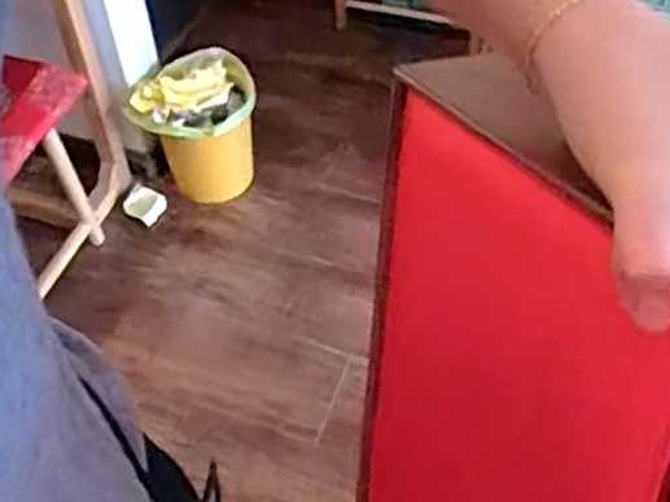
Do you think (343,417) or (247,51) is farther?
(247,51)

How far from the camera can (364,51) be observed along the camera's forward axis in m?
2.033

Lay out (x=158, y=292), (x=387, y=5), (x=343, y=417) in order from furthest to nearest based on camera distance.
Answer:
(x=387, y=5) → (x=158, y=292) → (x=343, y=417)

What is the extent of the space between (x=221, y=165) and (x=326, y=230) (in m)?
0.245

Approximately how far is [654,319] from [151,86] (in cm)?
158.8

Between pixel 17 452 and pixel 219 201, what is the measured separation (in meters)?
1.584

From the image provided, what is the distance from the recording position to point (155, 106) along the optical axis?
5.693 feet

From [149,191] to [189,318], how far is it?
1.058 feet

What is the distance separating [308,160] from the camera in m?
1.833

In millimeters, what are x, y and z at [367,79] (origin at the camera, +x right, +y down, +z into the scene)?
(71, -383, 1972)

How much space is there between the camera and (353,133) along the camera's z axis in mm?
1965

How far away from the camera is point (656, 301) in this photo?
270mm

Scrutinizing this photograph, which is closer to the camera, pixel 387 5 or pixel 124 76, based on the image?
pixel 124 76

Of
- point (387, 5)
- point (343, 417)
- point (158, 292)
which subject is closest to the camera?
point (343, 417)

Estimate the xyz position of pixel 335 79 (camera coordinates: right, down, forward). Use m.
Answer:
(0.001, -0.391, 2.011)

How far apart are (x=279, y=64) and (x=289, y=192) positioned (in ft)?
1.515

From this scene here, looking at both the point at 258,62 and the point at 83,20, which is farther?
the point at 258,62

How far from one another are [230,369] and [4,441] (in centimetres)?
138.3

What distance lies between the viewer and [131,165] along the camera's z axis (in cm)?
189.5

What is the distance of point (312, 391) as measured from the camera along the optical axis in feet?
5.053

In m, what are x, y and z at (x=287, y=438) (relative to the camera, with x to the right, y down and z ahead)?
(-0.082, 0.322, 1.512)

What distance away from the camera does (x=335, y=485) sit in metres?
1.437

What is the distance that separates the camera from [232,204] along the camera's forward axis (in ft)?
5.956
